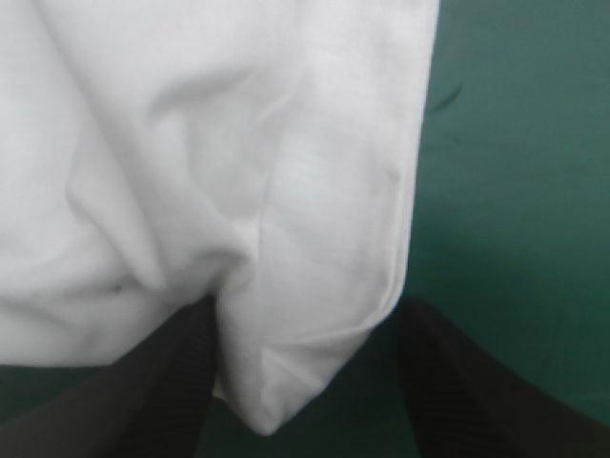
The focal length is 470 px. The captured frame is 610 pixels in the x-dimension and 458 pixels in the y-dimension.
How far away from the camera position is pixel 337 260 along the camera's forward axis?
0.115 metres

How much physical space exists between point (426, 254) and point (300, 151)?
1.57 inches

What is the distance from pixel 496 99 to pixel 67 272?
0.351ft

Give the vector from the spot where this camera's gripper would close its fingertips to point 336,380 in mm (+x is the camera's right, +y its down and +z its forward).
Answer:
(7, 14, 4)

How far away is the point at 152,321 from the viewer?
12.0 centimetres

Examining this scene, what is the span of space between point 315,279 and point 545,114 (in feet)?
0.212

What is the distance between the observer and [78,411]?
0.228 feet

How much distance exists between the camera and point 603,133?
107 millimetres

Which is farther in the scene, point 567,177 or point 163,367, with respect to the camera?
point 567,177

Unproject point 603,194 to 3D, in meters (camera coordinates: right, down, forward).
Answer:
(0.070, -0.003, 0.110)

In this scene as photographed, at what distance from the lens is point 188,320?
0.334 ft

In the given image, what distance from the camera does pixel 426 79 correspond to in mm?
105

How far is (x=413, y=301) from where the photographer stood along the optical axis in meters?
0.117

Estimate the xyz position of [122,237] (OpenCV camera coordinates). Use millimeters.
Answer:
(-42, 7, 108)

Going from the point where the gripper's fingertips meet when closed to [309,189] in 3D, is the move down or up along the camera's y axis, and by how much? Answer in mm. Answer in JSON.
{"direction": "up", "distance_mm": 36}

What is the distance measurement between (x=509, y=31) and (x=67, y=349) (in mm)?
130

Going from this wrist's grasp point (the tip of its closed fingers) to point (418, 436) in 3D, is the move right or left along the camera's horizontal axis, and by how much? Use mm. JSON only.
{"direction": "right", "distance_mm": 24}

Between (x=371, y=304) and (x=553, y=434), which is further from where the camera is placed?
(x=371, y=304)

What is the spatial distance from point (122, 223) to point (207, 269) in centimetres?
2.2

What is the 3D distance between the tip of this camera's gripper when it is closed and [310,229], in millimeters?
29

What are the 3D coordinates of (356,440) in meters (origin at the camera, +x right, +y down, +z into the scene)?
(0.014, 0.064, 0.130)

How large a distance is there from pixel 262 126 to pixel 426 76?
0.125 ft

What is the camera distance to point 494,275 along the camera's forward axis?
115mm

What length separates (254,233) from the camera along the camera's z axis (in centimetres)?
10.9

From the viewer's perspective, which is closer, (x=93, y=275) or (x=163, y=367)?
(x=163, y=367)
